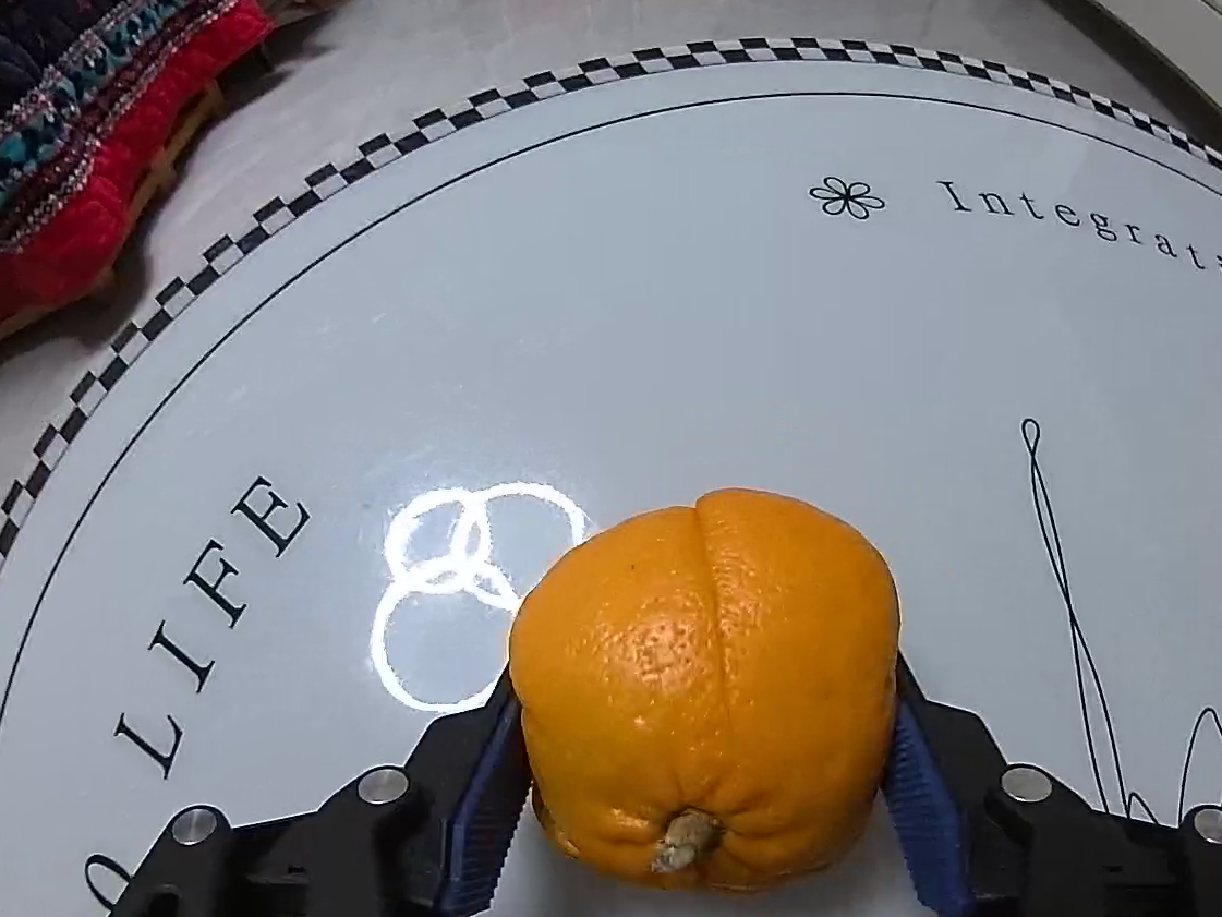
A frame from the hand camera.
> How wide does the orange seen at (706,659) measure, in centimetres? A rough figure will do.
Something like 6 cm.
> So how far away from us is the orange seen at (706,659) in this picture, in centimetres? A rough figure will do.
Its depth is about 8 cm.
